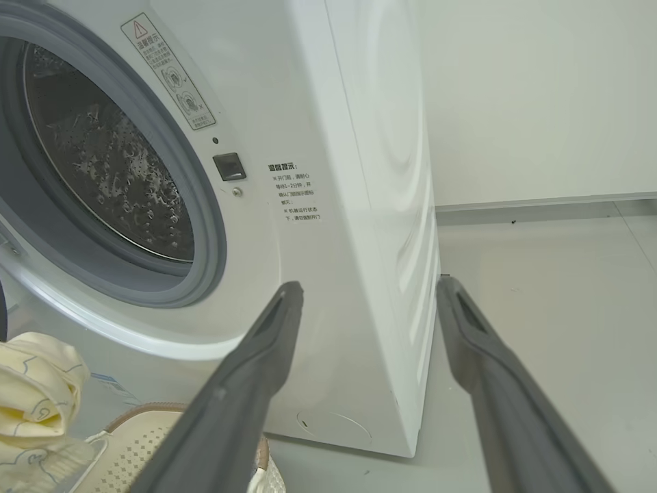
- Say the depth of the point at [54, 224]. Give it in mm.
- 493mm
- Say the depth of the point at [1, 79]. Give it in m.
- 0.407m
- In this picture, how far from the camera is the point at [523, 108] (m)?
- 0.760m
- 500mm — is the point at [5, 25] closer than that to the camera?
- yep
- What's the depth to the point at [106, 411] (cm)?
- 77.2cm
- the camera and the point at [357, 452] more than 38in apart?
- nope
